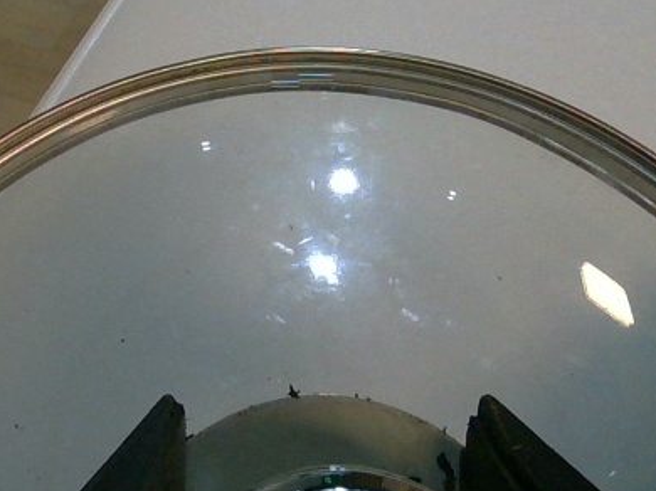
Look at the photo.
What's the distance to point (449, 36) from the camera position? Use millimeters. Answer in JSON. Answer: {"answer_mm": 425}
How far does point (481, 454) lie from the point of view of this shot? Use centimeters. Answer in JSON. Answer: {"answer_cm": 9.0}
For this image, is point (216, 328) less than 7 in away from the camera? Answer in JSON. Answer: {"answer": false}
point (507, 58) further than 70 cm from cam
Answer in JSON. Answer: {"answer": false}
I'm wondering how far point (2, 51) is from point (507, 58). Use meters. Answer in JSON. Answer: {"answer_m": 1.227}
